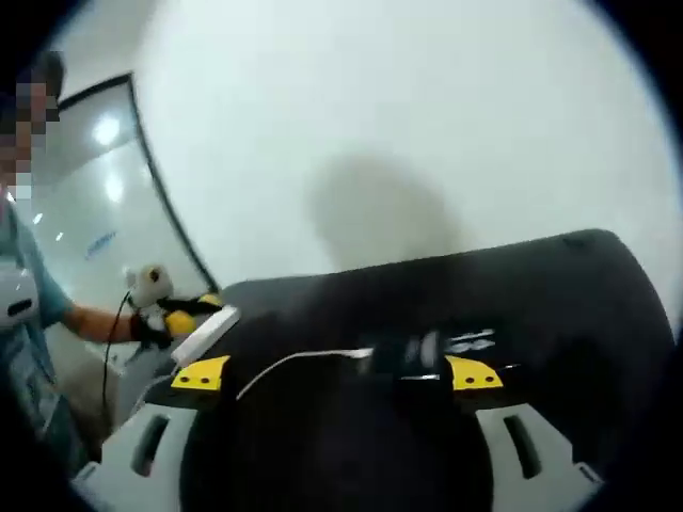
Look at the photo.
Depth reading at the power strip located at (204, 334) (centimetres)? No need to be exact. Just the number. 43
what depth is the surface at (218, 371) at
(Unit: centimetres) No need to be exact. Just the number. 8
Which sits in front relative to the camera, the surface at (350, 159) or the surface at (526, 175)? surface at (526, 175)
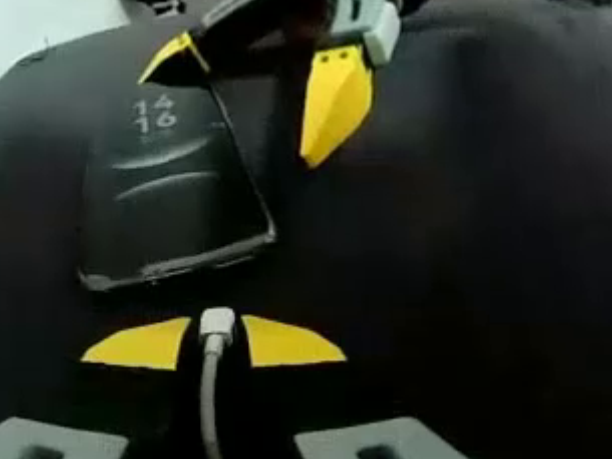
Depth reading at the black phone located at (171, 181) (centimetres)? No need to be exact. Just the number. 18
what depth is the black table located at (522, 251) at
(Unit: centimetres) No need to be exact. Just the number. 14
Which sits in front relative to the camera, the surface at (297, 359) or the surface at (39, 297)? surface at (297, 359)
